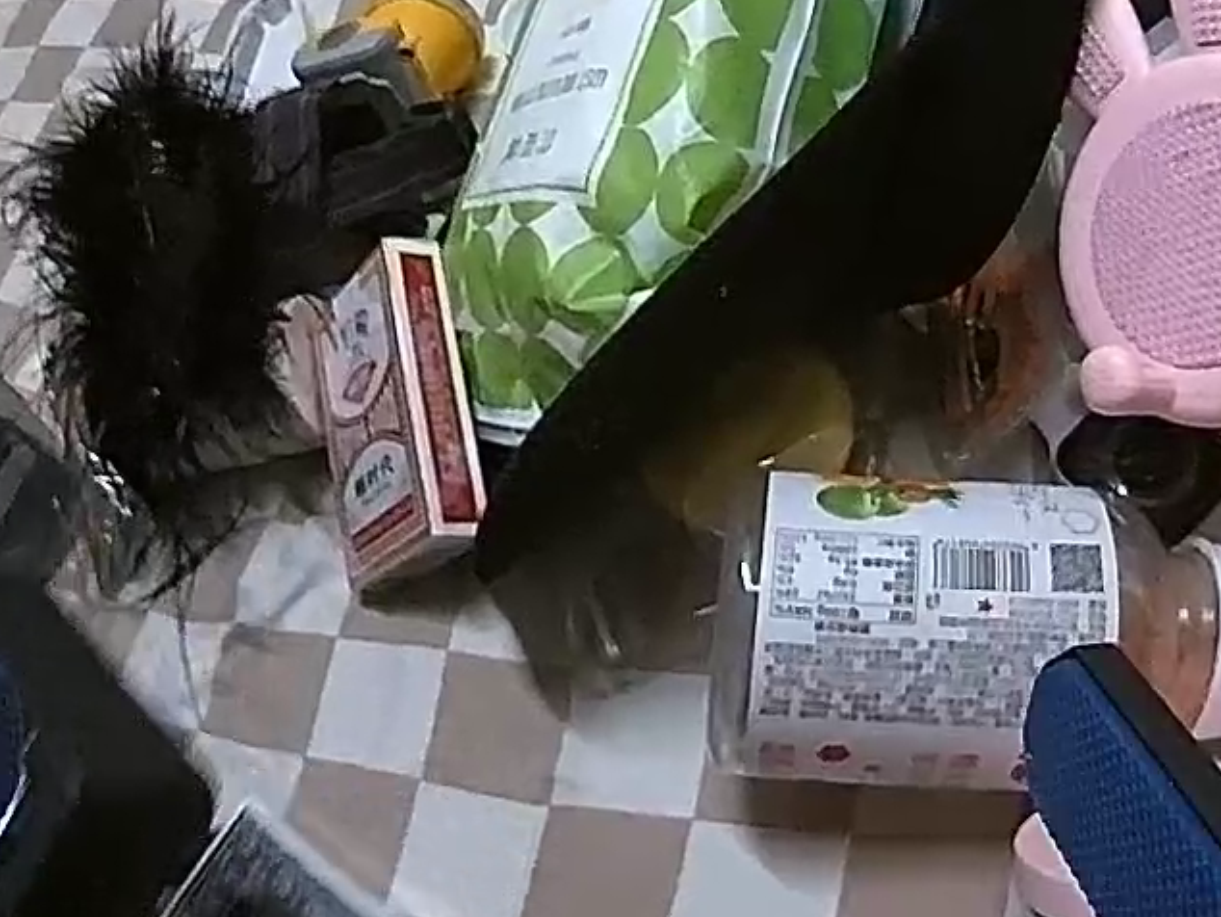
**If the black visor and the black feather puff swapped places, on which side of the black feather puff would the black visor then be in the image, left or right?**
left

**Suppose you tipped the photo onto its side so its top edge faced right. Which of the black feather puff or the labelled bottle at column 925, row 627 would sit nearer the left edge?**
the labelled bottle

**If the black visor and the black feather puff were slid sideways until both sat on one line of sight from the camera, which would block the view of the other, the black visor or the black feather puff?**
the black visor

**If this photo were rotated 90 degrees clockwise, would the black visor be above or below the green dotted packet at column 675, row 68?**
below

